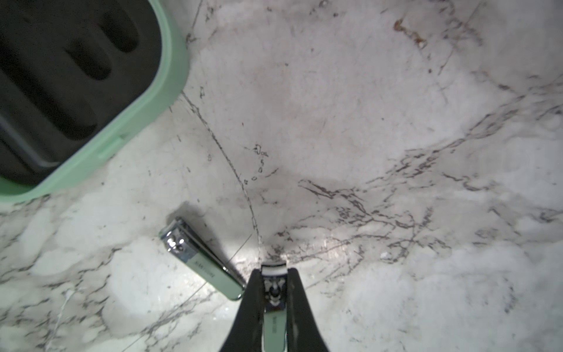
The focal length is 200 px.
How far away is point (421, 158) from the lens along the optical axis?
0.359ft

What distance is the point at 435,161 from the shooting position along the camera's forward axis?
0.361ft

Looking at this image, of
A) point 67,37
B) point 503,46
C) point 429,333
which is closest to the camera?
point 67,37

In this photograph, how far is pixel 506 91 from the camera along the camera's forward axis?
0.106 meters

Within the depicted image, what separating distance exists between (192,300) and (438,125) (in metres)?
0.167

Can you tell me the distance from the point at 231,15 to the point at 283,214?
96mm

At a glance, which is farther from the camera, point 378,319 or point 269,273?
point 378,319

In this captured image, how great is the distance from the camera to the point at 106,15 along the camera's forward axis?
8.1 cm

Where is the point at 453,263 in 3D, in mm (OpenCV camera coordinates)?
(110, 53, 121)

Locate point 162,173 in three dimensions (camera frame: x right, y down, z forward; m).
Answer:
(-0.059, 0.001, 0.104)

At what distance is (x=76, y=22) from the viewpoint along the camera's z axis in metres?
0.081

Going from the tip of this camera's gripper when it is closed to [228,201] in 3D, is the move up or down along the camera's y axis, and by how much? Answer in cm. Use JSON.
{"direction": "up", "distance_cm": 3.5}

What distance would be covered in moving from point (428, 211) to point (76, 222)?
0.645 ft

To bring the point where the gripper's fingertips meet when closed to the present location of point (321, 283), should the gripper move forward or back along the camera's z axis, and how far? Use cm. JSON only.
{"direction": "forward", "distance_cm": 2.3}

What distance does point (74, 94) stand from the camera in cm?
8.5

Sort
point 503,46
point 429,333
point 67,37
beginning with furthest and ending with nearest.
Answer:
point 429,333
point 503,46
point 67,37

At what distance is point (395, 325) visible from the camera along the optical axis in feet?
0.413

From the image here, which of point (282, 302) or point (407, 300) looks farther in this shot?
point (407, 300)

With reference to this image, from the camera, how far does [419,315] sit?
126mm

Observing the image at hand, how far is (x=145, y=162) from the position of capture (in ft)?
0.335

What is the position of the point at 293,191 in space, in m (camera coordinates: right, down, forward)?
(0.010, 0.011, 0.109)

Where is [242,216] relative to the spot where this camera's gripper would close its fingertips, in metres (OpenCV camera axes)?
(-0.019, -0.027, 0.015)

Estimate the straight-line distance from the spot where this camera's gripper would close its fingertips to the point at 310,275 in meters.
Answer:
0.031

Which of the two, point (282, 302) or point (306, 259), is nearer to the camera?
point (282, 302)

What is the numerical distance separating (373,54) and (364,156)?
0.159 ft

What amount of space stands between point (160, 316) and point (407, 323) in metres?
0.153

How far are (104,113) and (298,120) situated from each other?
89mm
